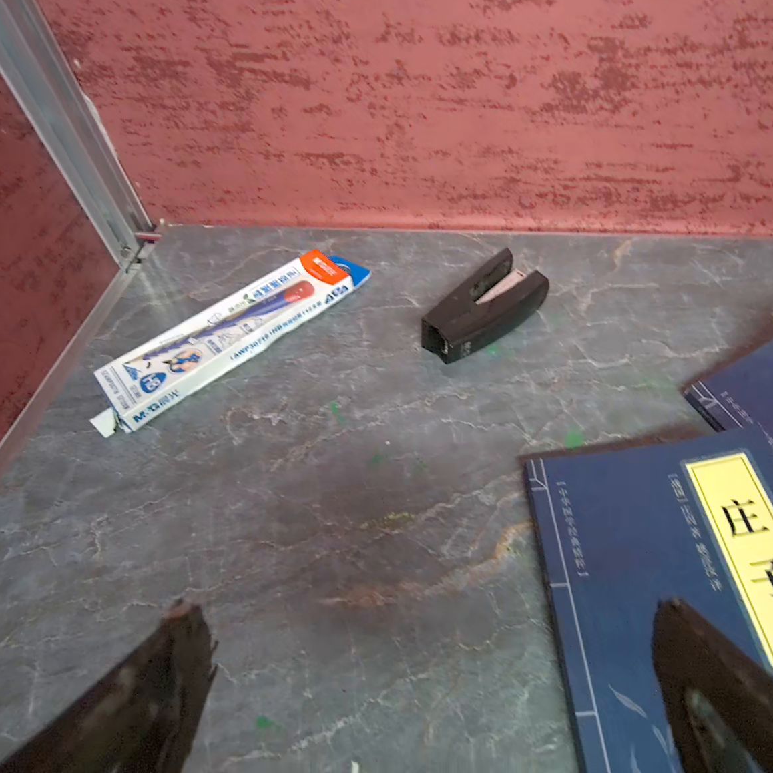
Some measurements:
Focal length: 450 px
- If the hand keeps moving straight where it points, how far until the fingertips are level with the white pen packet? Report lengths in mm.
- roughly 236 mm
- Give me the range from the camera to the black stapler. Report lengths in mm.
- roughly 324 mm
- How far do I shift left or right to line up with the white pen packet? Report lengths in mm.
- left: 142 mm
- On which side, left or right, of the fingers is the black stapler?
- right
